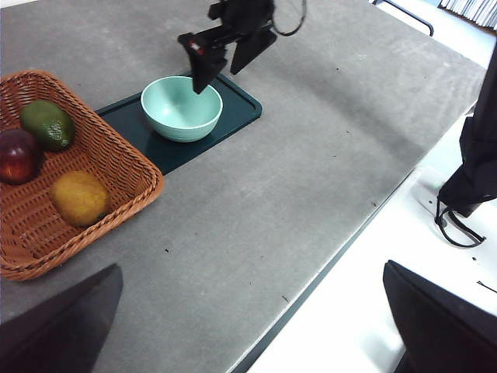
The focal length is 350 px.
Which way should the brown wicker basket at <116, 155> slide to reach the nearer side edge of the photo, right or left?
Left.
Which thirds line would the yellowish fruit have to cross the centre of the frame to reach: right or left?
Right.
